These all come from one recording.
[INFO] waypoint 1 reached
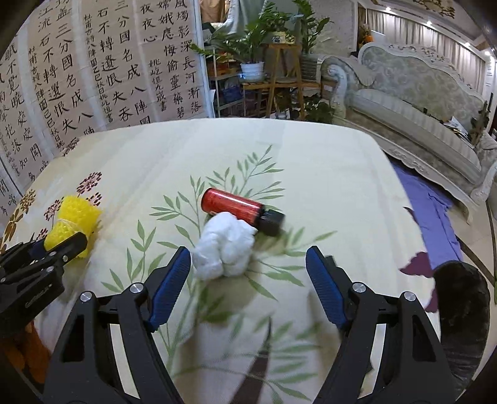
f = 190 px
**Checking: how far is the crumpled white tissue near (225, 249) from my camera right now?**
11.3 centimetres

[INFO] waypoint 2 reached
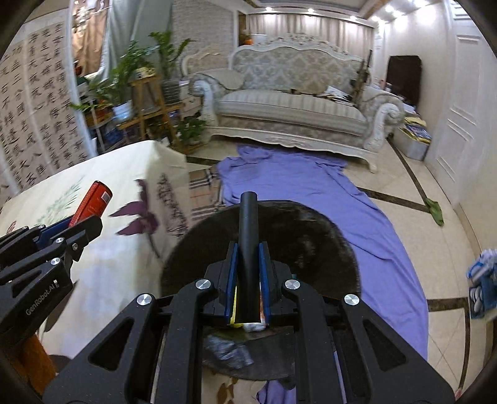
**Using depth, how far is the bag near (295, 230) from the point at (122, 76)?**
145.2 centimetres

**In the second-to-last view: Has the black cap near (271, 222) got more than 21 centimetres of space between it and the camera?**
no

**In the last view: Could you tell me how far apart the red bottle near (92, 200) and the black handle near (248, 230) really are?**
13.2 centimetres

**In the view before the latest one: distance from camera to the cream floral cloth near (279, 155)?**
23.4 centimetres

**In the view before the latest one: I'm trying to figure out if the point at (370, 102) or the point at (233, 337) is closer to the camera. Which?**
the point at (233, 337)

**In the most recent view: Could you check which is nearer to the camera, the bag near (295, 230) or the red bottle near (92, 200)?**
the red bottle

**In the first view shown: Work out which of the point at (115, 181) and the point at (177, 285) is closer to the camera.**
the point at (177, 285)

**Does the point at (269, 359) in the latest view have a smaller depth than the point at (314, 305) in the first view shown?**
no

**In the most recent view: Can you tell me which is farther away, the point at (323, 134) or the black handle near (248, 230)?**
the point at (323, 134)

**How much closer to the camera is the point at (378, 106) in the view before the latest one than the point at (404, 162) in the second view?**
54.7 centimetres

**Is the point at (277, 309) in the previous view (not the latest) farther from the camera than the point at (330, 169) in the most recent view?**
no

